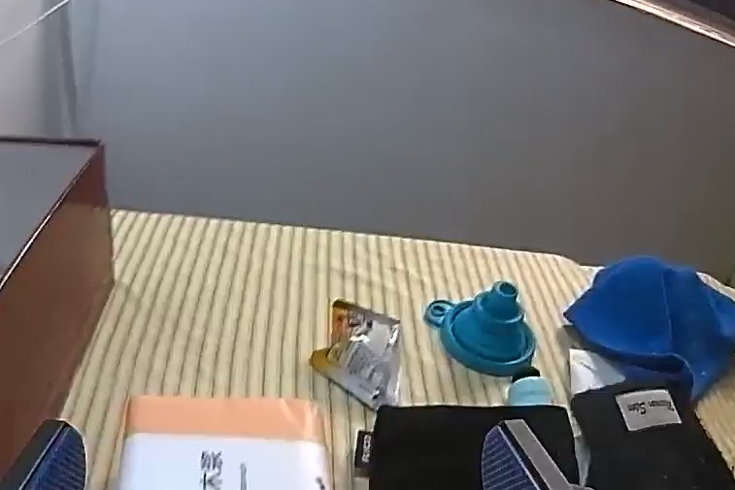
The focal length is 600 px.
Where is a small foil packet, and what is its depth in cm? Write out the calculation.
Pixel: (362, 359)
Opposite edges: (349, 392), (378, 312)
Span in the image = sqrt((378 - 349)^2 + (392 - 312)^2) = 85 px
True span: about 4.9 cm
Depth = focal length * true span / span in the image = 600 * 4.9 / 85 = 34.6 cm
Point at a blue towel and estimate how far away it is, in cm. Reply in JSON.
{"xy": [648, 315], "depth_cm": 34.7}
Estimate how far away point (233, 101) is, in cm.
75.0
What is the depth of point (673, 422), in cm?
27.0
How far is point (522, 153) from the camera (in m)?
0.768
